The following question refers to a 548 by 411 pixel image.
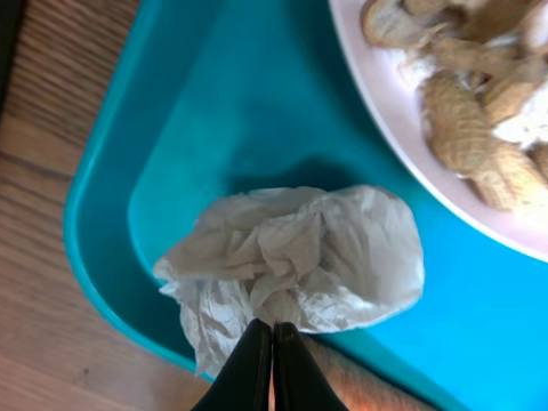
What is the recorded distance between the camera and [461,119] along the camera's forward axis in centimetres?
8.9

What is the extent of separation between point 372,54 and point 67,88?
0.297 ft

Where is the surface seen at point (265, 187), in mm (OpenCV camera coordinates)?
(-3, -6, 119)

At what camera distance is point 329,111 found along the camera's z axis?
107mm

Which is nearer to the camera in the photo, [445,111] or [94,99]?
[445,111]

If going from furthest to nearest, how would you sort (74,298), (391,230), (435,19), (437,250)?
(74,298) → (437,250) → (391,230) → (435,19)

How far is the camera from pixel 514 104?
0.086 metres

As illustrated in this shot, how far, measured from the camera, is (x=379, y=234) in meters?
0.102

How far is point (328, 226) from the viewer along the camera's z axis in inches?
4.01

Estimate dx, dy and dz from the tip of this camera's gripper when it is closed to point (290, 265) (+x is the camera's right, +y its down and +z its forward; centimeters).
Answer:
(0.6, -1.8, 0.5)

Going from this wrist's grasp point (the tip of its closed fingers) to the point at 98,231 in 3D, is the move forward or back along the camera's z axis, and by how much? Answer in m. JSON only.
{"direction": "forward", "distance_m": 0.027}

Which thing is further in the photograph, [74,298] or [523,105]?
[74,298]

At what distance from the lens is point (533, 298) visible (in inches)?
5.09

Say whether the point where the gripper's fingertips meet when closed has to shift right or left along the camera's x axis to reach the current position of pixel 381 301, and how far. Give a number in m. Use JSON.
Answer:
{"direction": "right", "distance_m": 0.030}

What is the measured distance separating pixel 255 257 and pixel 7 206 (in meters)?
0.099

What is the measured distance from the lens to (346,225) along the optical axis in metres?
0.101

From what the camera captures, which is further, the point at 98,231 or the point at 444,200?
the point at 98,231

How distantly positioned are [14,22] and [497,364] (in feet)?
0.657

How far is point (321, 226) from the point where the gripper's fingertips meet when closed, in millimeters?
32

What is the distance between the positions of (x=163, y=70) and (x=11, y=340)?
149 millimetres

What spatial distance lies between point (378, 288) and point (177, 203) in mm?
69

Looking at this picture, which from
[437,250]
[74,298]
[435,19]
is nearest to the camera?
[435,19]

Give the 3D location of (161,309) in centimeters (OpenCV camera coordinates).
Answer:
(-4.3, 4.0, 14.0)

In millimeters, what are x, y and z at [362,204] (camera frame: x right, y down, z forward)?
(24, 0, 103)

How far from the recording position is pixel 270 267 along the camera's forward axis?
0.101m

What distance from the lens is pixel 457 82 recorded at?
3.47 inches

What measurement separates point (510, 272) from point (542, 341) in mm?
37
